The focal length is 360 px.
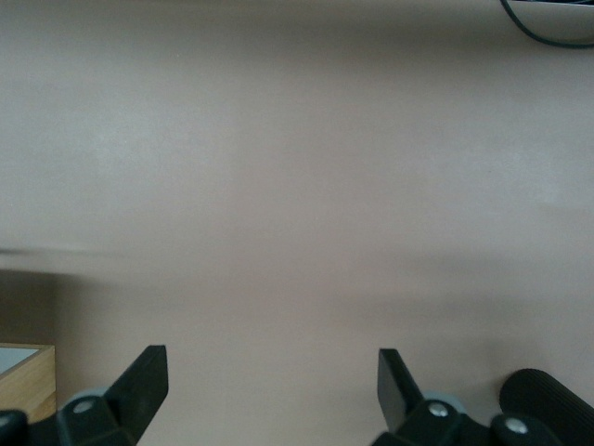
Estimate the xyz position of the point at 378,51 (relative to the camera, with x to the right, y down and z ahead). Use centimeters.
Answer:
(11.2, -24.6, 50.8)

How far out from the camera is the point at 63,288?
1.774 feet

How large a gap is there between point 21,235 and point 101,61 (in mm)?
283

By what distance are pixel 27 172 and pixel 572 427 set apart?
2.643 ft

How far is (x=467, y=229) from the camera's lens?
534 millimetres

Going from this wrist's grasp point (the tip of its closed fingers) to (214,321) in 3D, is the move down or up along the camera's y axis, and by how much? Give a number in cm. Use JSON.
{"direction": "down", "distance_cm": 8.9}

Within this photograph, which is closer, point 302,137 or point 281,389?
point 302,137

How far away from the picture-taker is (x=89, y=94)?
51.2cm

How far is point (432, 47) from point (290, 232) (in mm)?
334

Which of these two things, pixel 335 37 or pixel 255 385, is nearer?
pixel 335 37

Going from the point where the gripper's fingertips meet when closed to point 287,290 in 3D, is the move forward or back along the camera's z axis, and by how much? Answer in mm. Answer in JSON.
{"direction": "forward", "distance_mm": 378}

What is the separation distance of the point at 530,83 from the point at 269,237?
1.438 feet

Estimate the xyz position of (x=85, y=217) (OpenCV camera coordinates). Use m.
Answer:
(-0.317, -0.010, 0.530)

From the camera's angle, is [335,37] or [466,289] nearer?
[335,37]

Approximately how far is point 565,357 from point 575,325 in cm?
5.2

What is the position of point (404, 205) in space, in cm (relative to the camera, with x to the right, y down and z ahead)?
(15.5, -2.7, 53.0)

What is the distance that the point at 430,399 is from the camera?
0.352 feet

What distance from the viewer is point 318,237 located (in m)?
0.534

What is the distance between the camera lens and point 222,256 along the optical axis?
537mm

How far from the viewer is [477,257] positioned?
1.765 feet

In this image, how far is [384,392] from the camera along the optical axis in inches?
5.37

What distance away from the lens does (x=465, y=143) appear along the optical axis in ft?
1.709

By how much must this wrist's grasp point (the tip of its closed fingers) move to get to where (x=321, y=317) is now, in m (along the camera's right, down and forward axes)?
(0.045, 0.081, 0.382)

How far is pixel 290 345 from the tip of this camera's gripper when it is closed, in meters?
0.406

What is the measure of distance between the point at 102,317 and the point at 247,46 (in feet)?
1.497
